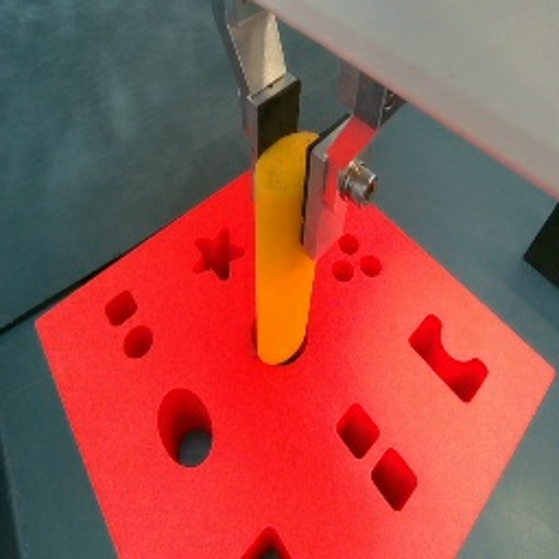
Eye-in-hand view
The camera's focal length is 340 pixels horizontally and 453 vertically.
Query: camera to point (x=103, y=370) distance pls
(Unit: centimeters)
Result: 20.3 cm from the camera.
Query: camera to point (x=490, y=330) distance pls
(Unit: centimeters)
Result: 21.2 cm from the camera.
Query: camera to point (x=437, y=197) distance pls
(Unit: centimeters)
Result: 34.4 cm from the camera.
Query: camera to point (x=81, y=119) distance pls
(Unit: centimeters)
Result: 28.7 cm from the camera.
Query: camera to point (x=217, y=245) distance pls
(Unit: centimeters)
Result: 25.6 cm from the camera.
Query: camera to point (x=22, y=239) distance pls
(Unit: centimeters)
Result: 27.4 cm from the camera.
Query: In this picture, how far from the camera is point (x=372, y=250)? (Unit: centimeters)
Result: 24.4 cm or so.
Query: Distance of point (x=22, y=239) relative to point (x=103, y=370)? (Unit: centimeters)
Result: I'd say 14.0 cm.
